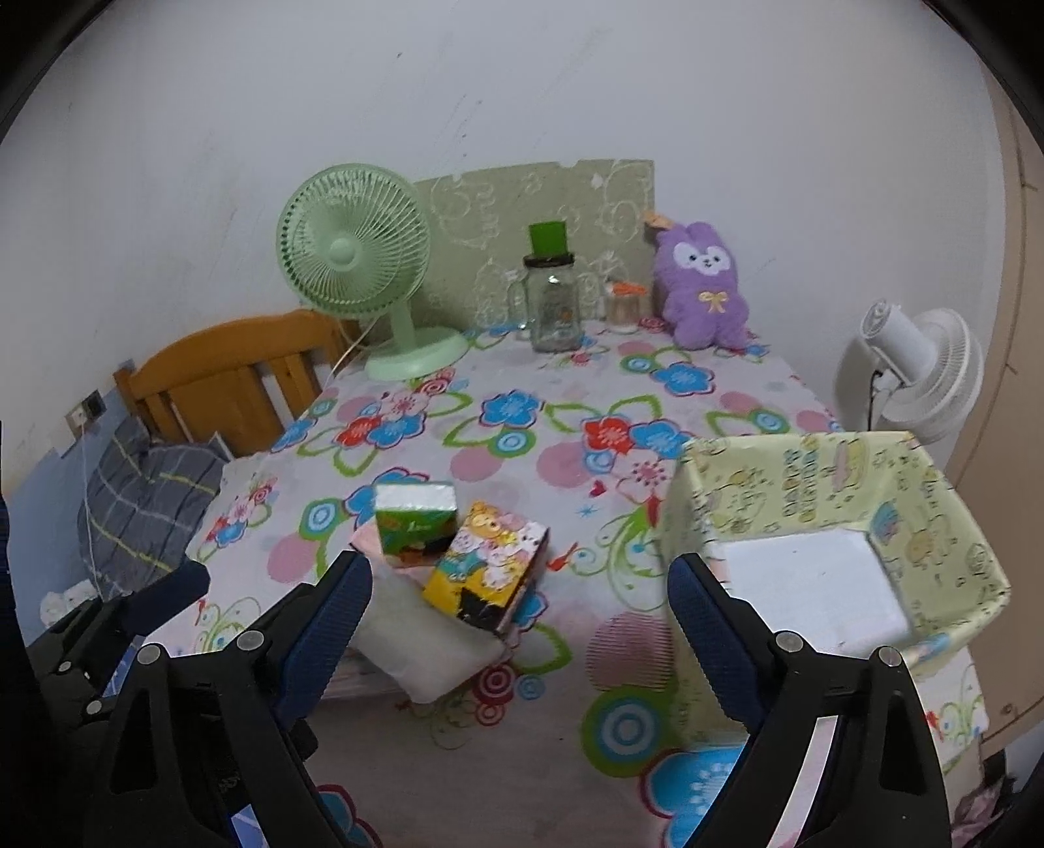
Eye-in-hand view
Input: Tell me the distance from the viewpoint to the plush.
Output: 50.3 cm
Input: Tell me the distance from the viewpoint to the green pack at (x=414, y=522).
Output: 24.4 cm
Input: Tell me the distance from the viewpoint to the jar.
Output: 53.0 cm
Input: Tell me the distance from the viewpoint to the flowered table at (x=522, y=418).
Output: 44.0 cm
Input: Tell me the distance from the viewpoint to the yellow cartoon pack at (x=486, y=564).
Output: 22.6 cm
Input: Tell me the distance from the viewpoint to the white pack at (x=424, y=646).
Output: 19.0 cm
